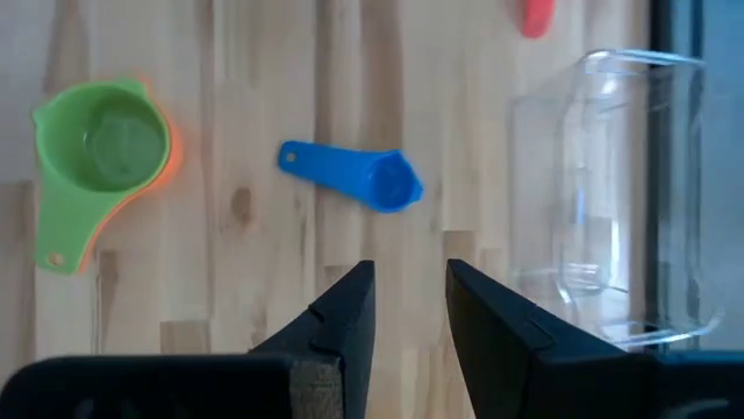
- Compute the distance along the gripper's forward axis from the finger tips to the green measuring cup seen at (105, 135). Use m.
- Close to 0.204 m.
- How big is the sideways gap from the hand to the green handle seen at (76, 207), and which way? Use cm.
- It's 22.1 cm left.
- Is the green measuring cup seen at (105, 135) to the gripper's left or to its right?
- Left for the green measuring cup seen at (105, 135).
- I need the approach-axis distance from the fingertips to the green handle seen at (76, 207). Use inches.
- It's 5.7 in.
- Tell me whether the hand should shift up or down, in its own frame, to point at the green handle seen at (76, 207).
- Go down.
